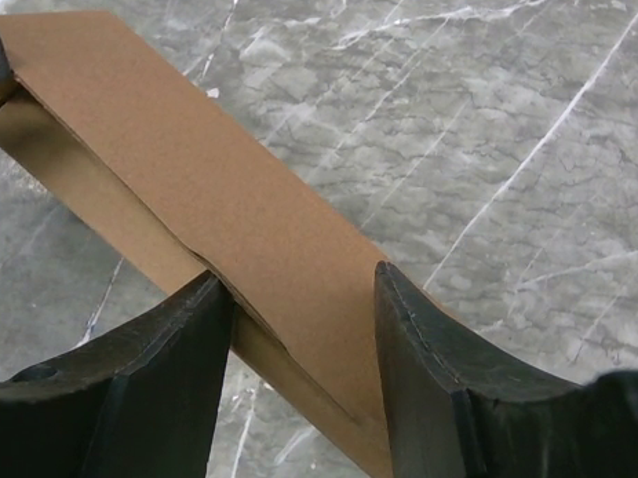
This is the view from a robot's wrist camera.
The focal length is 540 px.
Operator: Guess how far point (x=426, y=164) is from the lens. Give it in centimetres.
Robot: 26.8 cm.
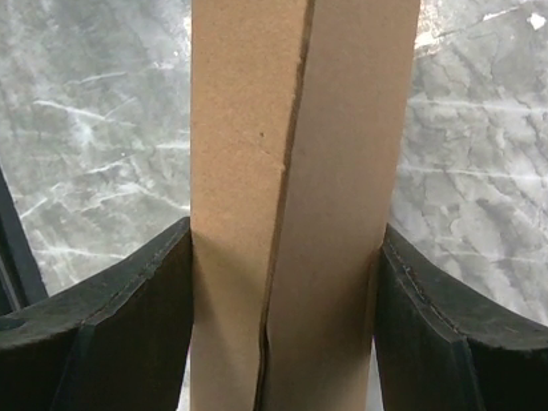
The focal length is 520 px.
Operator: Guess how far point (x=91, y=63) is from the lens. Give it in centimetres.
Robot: 24.5 cm.
